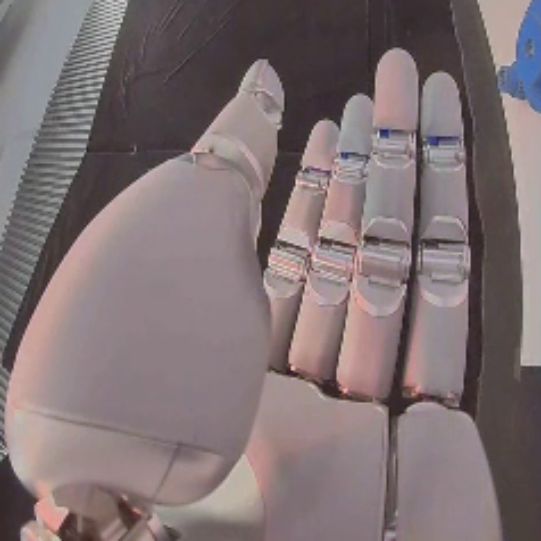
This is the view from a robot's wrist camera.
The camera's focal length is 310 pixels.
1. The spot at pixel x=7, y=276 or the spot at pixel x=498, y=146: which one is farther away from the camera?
It would be the spot at pixel x=7, y=276.
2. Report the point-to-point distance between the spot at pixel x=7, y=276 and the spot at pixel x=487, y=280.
That's roughly 174.0 cm.
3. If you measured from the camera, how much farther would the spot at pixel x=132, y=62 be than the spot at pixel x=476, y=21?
It's 81.7 cm deeper.
